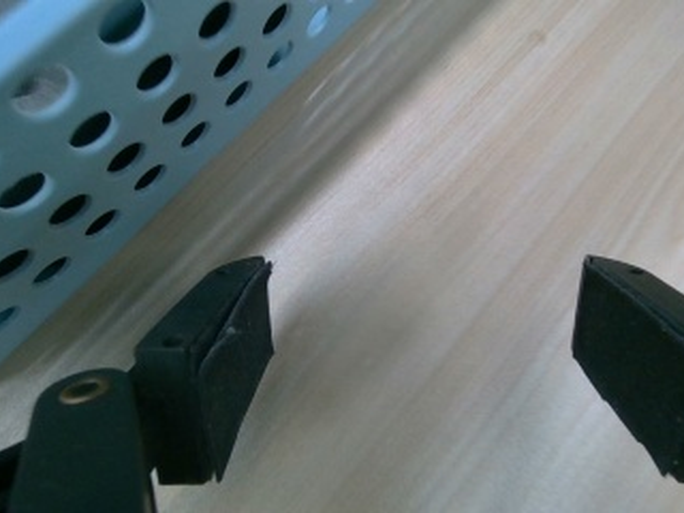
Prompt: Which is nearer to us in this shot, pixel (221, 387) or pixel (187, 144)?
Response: pixel (221, 387)

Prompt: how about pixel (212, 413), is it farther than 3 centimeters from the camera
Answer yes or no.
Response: yes

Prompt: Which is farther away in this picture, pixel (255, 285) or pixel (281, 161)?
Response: pixel (281, 161)

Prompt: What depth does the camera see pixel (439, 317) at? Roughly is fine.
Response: around 14 centimeters

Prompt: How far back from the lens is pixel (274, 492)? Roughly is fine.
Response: around 13 centimeters

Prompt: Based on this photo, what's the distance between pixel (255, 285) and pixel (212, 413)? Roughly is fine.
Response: around 3 centimeters

